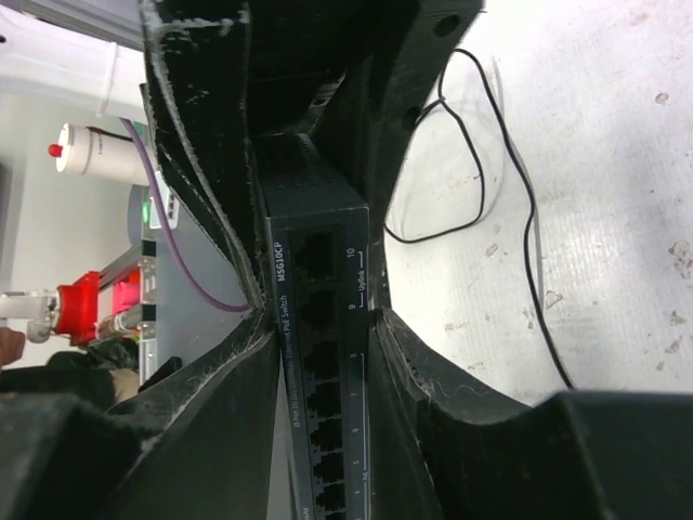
1. Is the distance from the camera to point (421,323) smaller than the distance from the camera to point (30,233)?
(A) No
(B) Yes
(B)
2. point (88,248) further from lens than point (423,184)
(A) No
(B) Yes
(B)
3. Point (596,432): less than 3 inches from camera?
(A) No
(B) Yes
(B)
4. Depth estimate for point (151,229), please.
(A) 34.4 inches
(B) 20.1 inches
(A)
5. Estimate depth: point (640,216).
(A) 18.4 inches
(B) 7.5 inches
(C) 11.7 inches
(D) 4.8 inches
(C)
6. Give the 3D distance separating point (421,323) and point (423,184).
(A) 9.6 inches
(B) 4.9 inches
(B)
